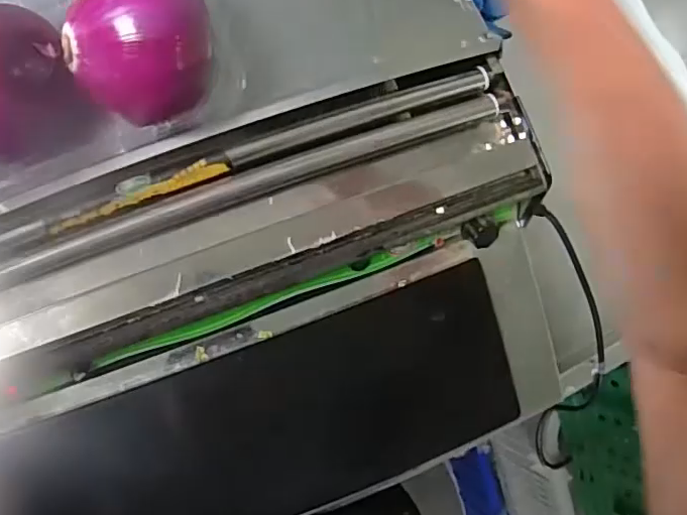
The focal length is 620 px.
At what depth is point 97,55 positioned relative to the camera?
10.80 inches

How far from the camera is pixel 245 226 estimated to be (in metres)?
0.360

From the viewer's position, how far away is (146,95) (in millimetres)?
291

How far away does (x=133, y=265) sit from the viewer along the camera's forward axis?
1.127 ft

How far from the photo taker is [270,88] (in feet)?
1.191

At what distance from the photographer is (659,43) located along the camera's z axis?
2.074 ft

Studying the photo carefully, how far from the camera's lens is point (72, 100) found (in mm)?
302
